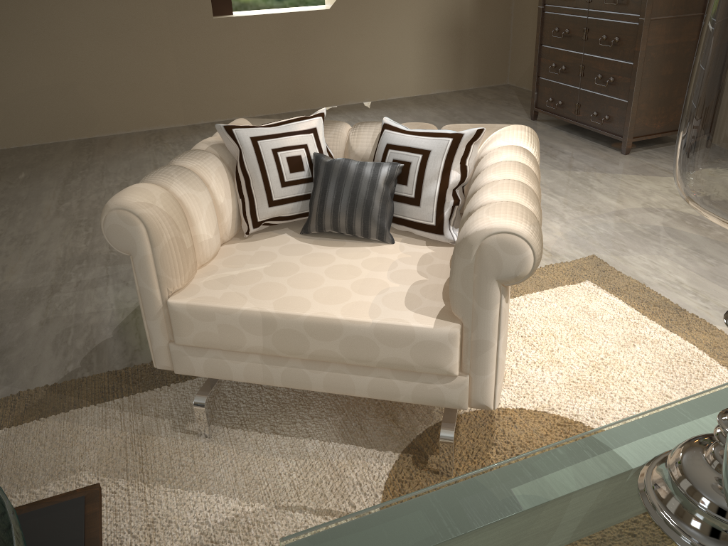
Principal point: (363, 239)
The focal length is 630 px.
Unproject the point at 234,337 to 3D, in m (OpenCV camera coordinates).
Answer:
(-0.26, 0.19, 1.25)

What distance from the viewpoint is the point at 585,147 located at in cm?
316

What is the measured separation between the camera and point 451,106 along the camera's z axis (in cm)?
404

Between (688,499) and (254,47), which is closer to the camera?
(688,499)

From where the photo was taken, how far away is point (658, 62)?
9.50 feet

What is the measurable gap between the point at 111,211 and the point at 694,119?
39.8 inches

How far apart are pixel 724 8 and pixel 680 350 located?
1.23 meters

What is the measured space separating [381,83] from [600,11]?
159cm

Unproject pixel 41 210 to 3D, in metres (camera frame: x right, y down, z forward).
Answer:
(-1.36, -0.12, 2.66)

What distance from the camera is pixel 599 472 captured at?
3.88m

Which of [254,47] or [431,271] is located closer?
[431,271]

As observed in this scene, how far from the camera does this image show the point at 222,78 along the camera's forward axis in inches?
151

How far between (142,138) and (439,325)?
9.76 ft

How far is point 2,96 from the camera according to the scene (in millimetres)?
3450

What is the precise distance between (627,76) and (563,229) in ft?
3.55

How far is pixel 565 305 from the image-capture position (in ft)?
5.93

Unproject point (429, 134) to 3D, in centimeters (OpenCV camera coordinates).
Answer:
(15, -24, 143)

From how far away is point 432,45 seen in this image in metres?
4.26

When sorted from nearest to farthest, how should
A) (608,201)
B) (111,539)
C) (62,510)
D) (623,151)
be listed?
1. (62,510)
2. (111,539)
3. (608,201)
4. (623,151)

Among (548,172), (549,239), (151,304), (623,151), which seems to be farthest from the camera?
(623,151)

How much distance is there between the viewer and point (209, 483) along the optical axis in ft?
4.08

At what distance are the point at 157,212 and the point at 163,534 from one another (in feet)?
1.95

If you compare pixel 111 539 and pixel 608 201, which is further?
pixel 608 201
